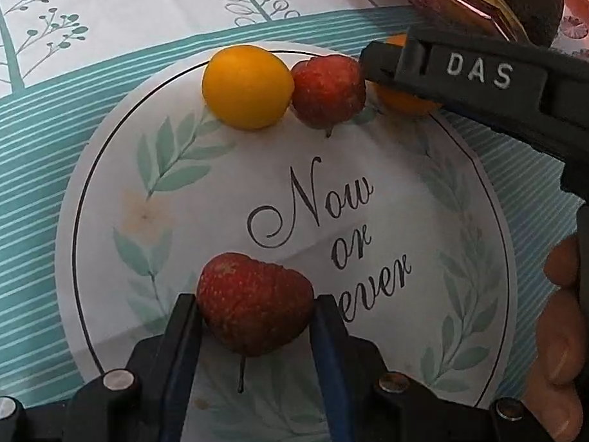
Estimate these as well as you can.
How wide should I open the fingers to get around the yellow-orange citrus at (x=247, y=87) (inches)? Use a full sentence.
The physical width of the yellow-orange citrus at (x=247, y=87) comes out to 1.3 inches.
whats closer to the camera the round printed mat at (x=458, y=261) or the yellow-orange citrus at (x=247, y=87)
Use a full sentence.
Comparing the round printed mat at (x=458, y=261) with the yellow-orange citrus at (x=247, y=87), the nearer to the camera is the yellow-orange citrus.
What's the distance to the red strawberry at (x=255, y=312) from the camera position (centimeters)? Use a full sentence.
The distance between the lens and the red strawberry at (x=255, y=312) is 10.4 centimeters.
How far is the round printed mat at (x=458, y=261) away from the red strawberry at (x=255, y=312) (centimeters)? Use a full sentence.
A straight line from the round printed mat at (x=458, y=261) to the red strawberry at (x=255, y=312) would be 10.7 centimeters long.
